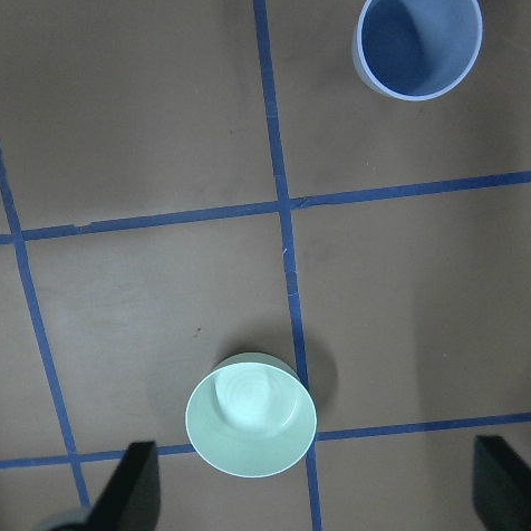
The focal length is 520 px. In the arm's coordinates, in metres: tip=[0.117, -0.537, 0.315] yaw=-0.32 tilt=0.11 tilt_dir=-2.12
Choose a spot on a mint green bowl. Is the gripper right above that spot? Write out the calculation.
Mint green bowl: at (251, 414)
Spot straight below the gripper: (296, 252)
Error right in the picture ≈ -0.047 m
Error up in the picture ≈ -0.164 m
Picture right, in the arm's axes = (cos(yaw), sin(yaw)) = (cos(-0.32), sin(-0.32)) = (0.949, -0.315)
Picture up, in the arm's axes = (-sin(yaw), cos(yaw)) = (0.315, 0.949)
Move = error right · picture right + error up · picture up = -0.047 · (0.949, -0.315) + (-0.164) · (0.315, 0.949) = (-0.096, -0.141) m
Target = tip + move = (0.117, -0.537) + (-0.096, -0.141) = (0.021, -0.678) m
Length of the move = √((-0.096)² + (-0.141)²) = 0.171 m
Lined up (within 0.02 m)? 0.171 ≥ 0.02, so no
